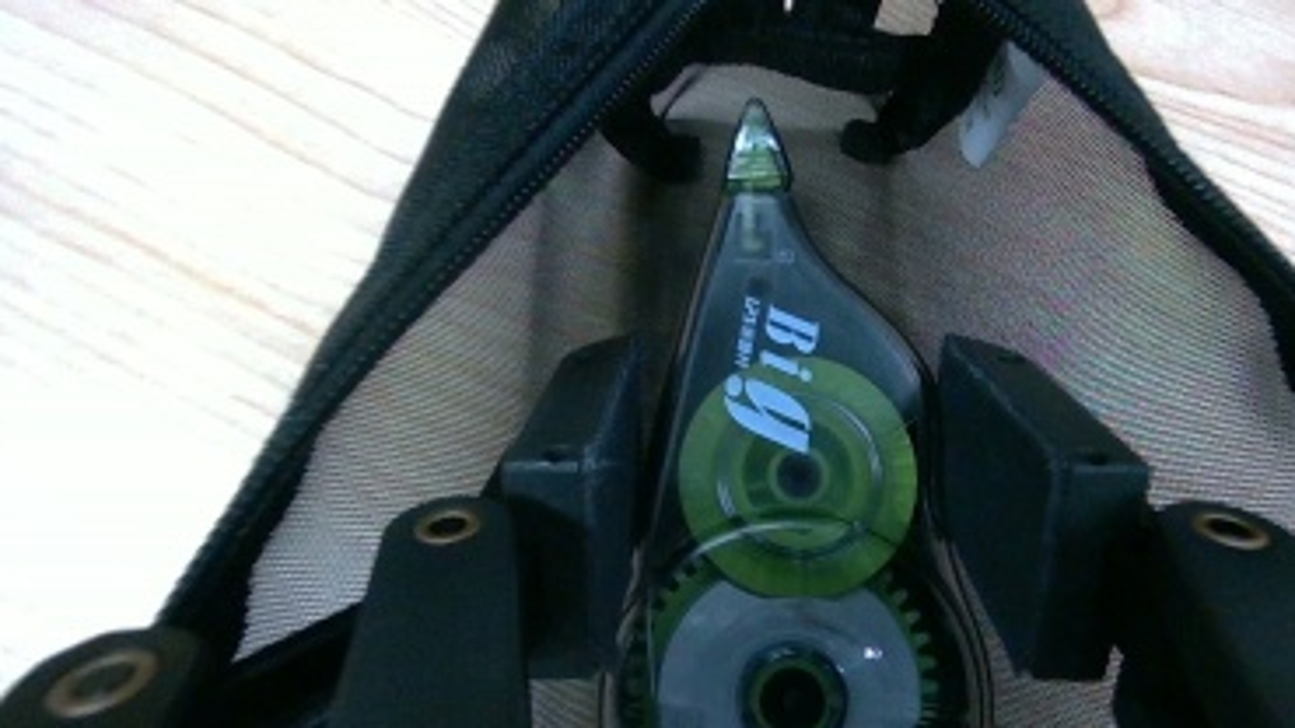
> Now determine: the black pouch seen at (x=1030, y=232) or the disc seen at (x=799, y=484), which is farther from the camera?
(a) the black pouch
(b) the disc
(a) the black pouch
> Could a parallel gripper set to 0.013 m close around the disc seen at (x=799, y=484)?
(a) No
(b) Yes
(a) No
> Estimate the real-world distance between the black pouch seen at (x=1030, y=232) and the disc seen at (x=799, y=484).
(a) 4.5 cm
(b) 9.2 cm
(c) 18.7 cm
(b) 9.2 cm
